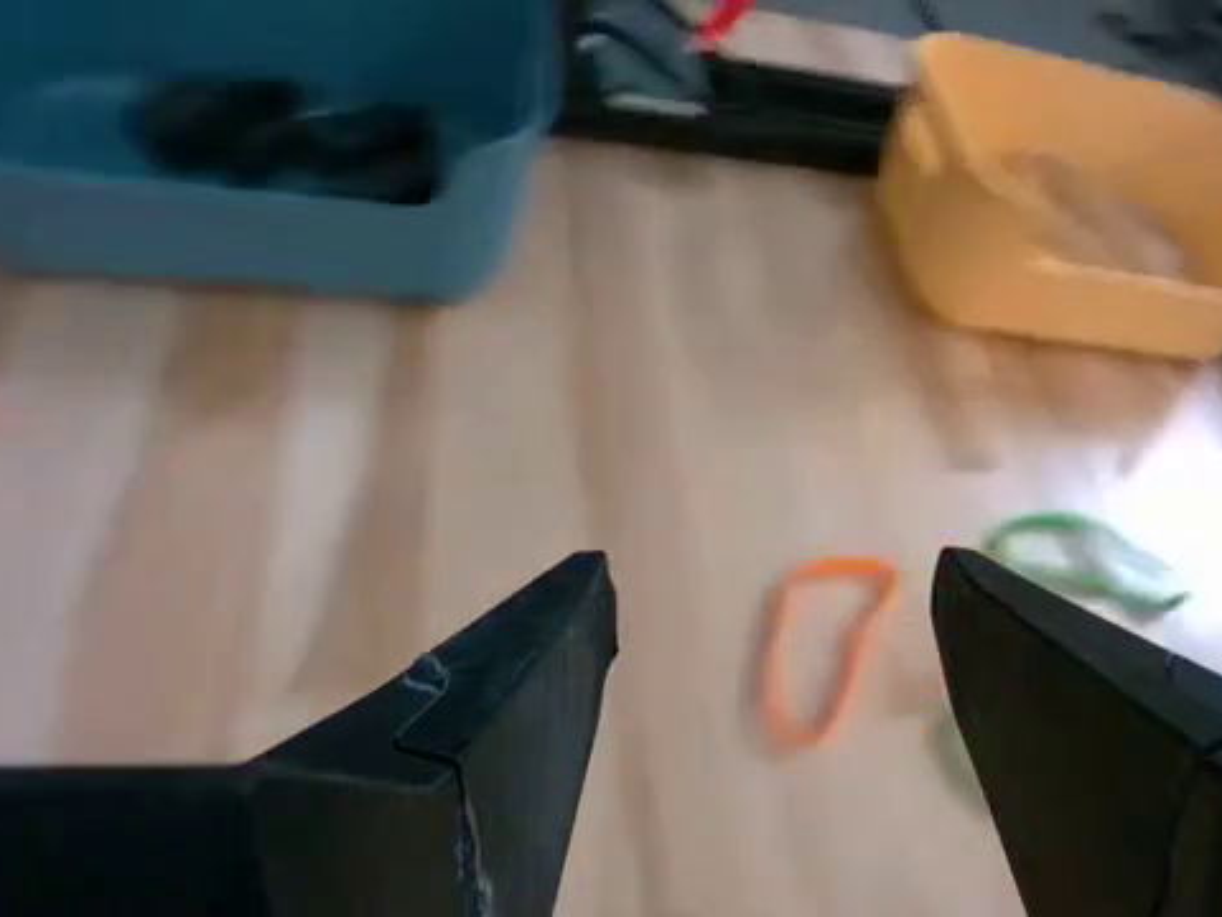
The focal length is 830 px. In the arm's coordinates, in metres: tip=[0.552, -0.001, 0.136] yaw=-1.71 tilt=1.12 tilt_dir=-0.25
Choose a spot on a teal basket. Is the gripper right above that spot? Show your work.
Teal basket: pixel (29, 72)
Going straight down, the gripper lands at: (633, 886)
Offset right in the image: about -0.256 m
Offset up in the image: about 0.257 m
Image right, in the arm's axes = (cos(yaw), sin(yaw)) = (cos(-1.71), sin(-1.71)) = (-0.139, -0.990)
Image up, in the arm's axes = (-sin(yaw), cos(yaw)) = (0.990, -0.139)
Move = offset right * image right + offset up * image up = -0.256 * (-0.139, -0.990) + 0.257 * (0.990, -0.139) = (0.290, 0.218) m
Goal = tip + move = (0.552, -0.001) + (0.290, 0.218) = (0.842, 0.217) m
Distance to move = sqrt(0.290^2 + 0.218^2) = 0.363 m
Lined up (within 0.02 m)? 0.363 >= 0.02, so no
